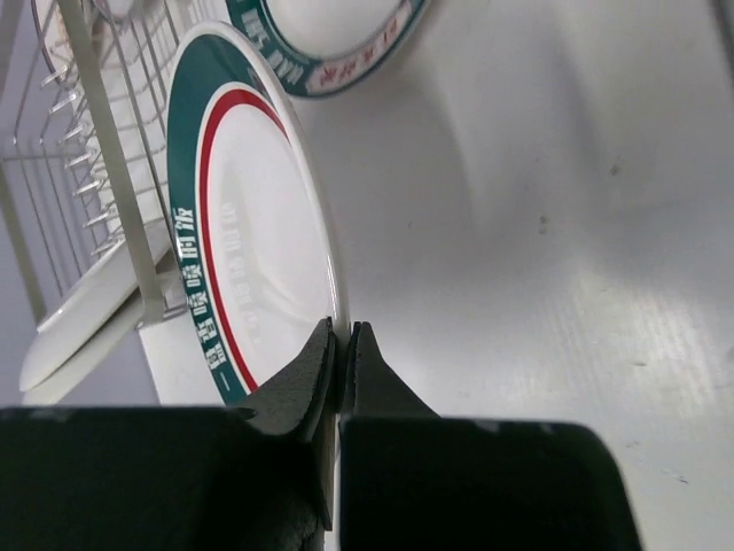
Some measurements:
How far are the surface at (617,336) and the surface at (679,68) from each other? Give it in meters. Best guess: 0.115m.
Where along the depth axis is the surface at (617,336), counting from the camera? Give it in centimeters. The camera is 21.0cm from the surface at (617,336).
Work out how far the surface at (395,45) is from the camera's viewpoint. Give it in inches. The depth is 9.2in.
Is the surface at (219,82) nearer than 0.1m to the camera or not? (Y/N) N.
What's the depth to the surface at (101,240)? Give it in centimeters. Depth: 63.2cm.
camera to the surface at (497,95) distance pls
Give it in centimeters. Its depth is about 22.2cm.
